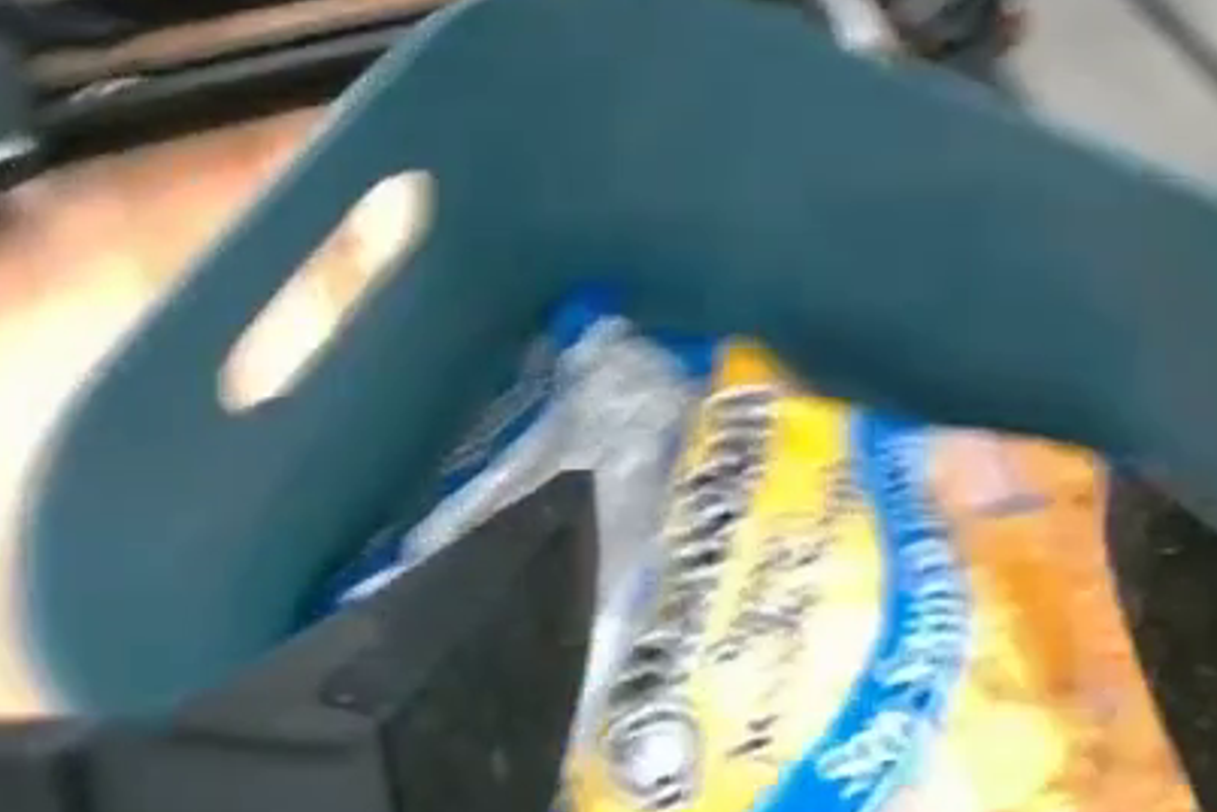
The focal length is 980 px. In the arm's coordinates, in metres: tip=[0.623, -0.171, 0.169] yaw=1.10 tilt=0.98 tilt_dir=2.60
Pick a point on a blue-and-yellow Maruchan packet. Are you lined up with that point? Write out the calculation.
Blue-and-yellow Maruchan packet: at (755, 607)
Going straight down, the gripper lands at: (746, 763)
Gap right in the image ≈ 0.001 m
Gap up in the image ≈ 0.033 m
Image right, in the arm's axes = (cos(yaw), sin(yaw)) = (cos(1.10), sin(1.10)) = (0.454, 0.891)
Image up, in the arm's axes = (-sin(yaw), cos(yaw)) = (-0.891, 0.454)
Move = gap right × image right + gap up × image up = 0.001 × (0.454, 0.891) + 0.033 × (-0.891, 0.454) = (-0.029, 0.016) m
Goal = tip + move = (0.623, -0.171) + (-0.029, 0.016) = (0.594, -0.155) m
Distance to move = √((-0.029)² + 0.016²) = 0.033 m
Lined up (within 0.02 m)? 0.033 ≥ 0.02, so no
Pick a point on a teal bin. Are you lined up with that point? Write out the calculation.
Teal bin: at (785, 153)
Going straight down, the gripper lands at: (746, 763)
Gap right in the image ≈ 0.004 m
Gap up in the image ≈ 0.134 m
Image right, in the arm's axes = (cos(yaw), sin(yaw)) = (cos(1.10), sin(1.10)) = (0.454, 0.891)
Image up, in the arm's axes = (-sin(yaw), cos(yaw)) = (-0.891, 0.454)
Move = gap right × image right + gap up × image up = 0.004 × (0.454, 0.891) + 0.134 × (-0.891, 0.454) = (-0.118, 0.064) m
Goal = tip + move = (0.623, -0.171) + (-0.118, 0.064) = (0.505, -0.107) m
Distance to move = √((-0.118)² + 0.064²) = 0.134 m
Lined up (within 0.02 m)? 0.134 ≥ 0.02, so no
